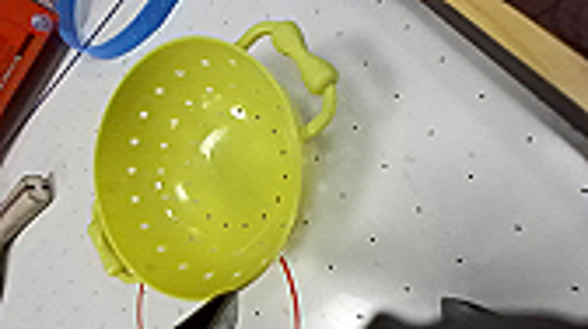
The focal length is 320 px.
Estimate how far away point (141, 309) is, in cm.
21.6
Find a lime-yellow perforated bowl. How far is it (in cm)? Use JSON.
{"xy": [204, 134], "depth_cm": 19.1}
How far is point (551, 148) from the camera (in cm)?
12.1
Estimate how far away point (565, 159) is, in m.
0.12
